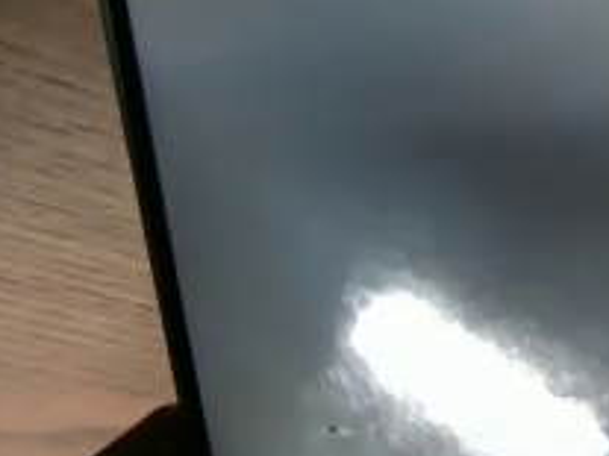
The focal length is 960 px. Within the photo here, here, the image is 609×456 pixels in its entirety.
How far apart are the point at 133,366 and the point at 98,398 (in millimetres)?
12

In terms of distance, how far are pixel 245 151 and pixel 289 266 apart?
0.011 metres

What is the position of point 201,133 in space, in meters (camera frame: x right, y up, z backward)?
(-0.008, 0.007, -0.078)

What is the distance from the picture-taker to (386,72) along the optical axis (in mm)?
72

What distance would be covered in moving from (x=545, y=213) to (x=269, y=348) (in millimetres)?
27

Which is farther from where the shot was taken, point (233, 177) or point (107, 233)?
point (107, 233)

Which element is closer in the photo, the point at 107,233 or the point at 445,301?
the point at 445,301

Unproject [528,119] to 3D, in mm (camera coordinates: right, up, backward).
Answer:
(17, 8, -71)

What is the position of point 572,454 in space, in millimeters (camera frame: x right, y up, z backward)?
(24, -20, -85)

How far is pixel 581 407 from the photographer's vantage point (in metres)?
0.082

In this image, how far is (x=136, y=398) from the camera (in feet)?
0.808

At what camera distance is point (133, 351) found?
0.238 meters

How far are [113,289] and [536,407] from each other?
15.5 centimetres

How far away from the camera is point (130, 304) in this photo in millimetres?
229

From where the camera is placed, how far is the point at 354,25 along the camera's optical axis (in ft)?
0.232

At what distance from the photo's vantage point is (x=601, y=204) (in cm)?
7.2

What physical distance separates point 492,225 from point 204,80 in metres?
0.025

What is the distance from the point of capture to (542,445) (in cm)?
8.5

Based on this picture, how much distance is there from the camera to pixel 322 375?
0.087 metres

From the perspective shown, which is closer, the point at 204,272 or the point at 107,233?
the point at 204,272
